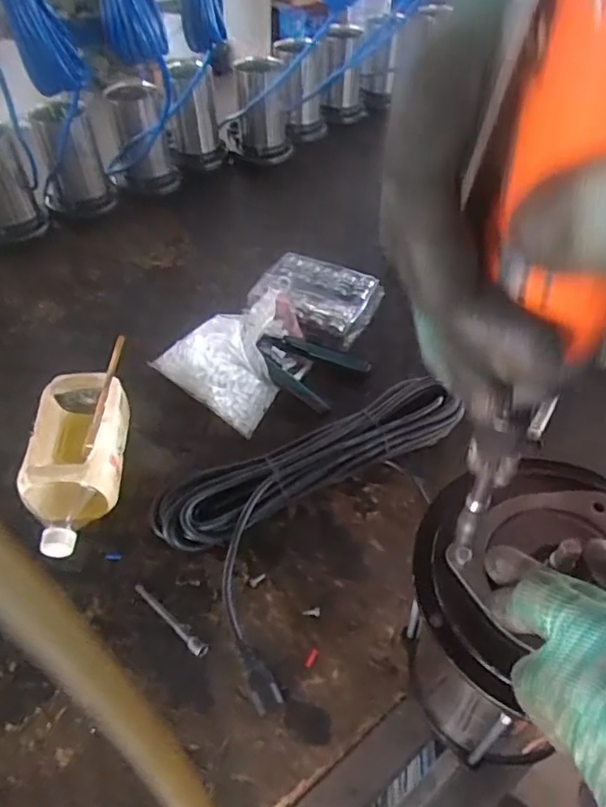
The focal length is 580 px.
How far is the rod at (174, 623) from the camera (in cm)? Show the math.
Edges: (135, 586), (205, 655)
Physical span ≈ 9.4 cm
Apparent span = sqrt((205 - 135)^2 + (655 - 586)^2) = 98 px
Depth = focal length * physical span / apparent span = 580 * 9.4 / 98 = 55.6 cm
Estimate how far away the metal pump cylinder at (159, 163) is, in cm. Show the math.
Edges: (133, 78), (151, 194)
Physical span ≈ 20.9 cm
Apparent span = sqrt((151 - 133)^2 + (194 - 78)^2) = 117 px
Depth = focal length * physical span / apparent span = 580 * 20.9 / 117 = 103.6 cm
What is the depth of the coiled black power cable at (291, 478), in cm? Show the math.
Edges: (453, 399), (257, 711)
Physical span ≈ 37.8 cm
Apparent span = sqrt((453 - 257)^2 + (711 - 399)^2) = 368 px
Depth = focal length * physical span / apparent span = 580 * 37.8 / 368 = 59.6 cm
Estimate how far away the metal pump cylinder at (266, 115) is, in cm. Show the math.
Edges: (257, 57), (267, 165)
Physical span ≈ 21.3 cm
Apparent span = sqrt((267 - 257)^2 + (165 - 57)^2) = 108 px
Depth = focal length * physical span / apparent span = 580 * 21.3 / 108 = 114.4 cm
